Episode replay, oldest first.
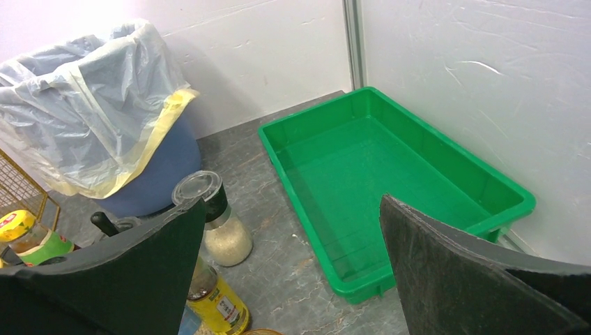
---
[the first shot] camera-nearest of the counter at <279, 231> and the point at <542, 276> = point at <542, 276>
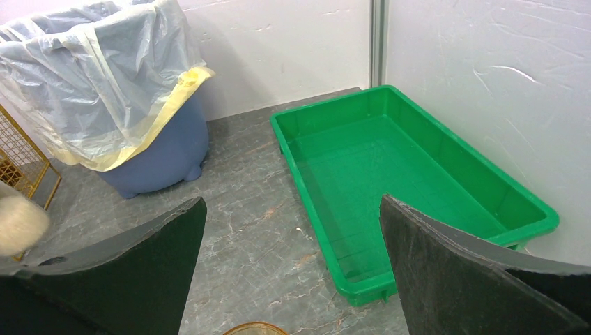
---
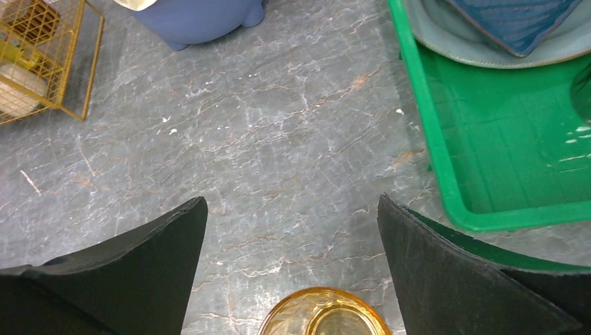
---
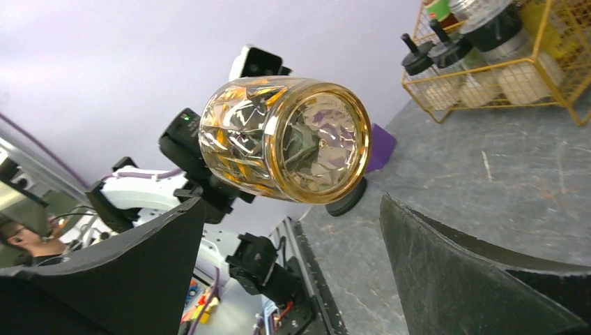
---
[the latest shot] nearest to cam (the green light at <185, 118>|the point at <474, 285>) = point at <474, 285>
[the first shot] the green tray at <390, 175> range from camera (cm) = 48.7
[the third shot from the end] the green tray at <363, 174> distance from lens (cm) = 48.8
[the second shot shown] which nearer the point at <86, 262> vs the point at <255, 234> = point at <86, 262>
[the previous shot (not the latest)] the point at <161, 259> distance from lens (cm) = 9.8
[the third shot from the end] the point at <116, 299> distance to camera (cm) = 7.6
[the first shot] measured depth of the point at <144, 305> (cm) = 9.0
